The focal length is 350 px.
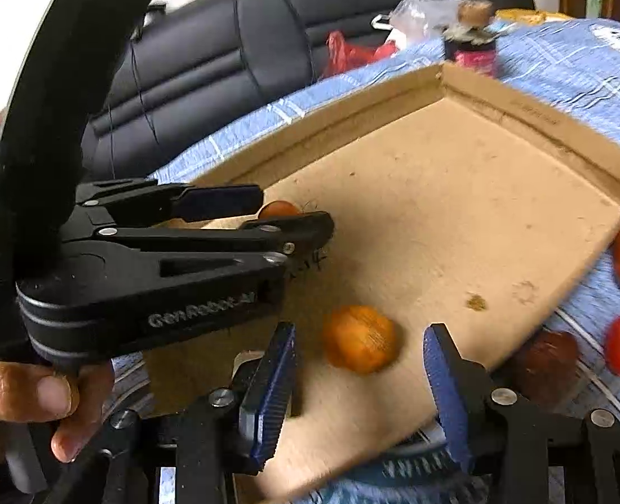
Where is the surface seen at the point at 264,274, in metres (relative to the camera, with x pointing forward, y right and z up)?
(0.106, -0.014, -0.007)

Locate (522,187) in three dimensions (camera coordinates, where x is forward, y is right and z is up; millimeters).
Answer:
(199, 142, 43)

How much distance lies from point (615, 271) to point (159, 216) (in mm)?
250

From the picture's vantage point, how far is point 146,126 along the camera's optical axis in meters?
1.02

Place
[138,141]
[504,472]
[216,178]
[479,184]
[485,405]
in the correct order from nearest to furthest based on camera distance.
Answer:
1. [504,472]
2. [485,405]
3. [479,184]
4. [216,178]
5. [138,141]

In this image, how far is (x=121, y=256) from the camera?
93 millimetres

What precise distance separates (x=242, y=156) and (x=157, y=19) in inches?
43.90

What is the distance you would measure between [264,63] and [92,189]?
0.97 m

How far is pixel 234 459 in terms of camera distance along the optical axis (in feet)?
0.22

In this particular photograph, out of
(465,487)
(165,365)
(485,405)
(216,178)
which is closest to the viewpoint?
(485,405)

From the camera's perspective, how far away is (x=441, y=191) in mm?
216

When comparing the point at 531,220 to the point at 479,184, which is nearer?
the point at 531,220

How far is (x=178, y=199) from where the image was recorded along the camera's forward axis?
0.571 ft

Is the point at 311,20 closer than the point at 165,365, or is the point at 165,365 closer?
the point at 165,365

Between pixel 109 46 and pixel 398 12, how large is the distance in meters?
0.78

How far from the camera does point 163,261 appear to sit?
0.10 m

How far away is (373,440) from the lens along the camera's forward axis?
0.14 m

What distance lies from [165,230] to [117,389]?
0.466 feet

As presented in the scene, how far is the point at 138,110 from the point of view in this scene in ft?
3.28

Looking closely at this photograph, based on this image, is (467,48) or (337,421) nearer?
(337,421)

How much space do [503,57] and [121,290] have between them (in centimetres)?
41.9

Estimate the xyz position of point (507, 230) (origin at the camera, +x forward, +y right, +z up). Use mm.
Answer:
(184, 117, 13)

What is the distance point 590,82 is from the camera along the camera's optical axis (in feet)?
0.81
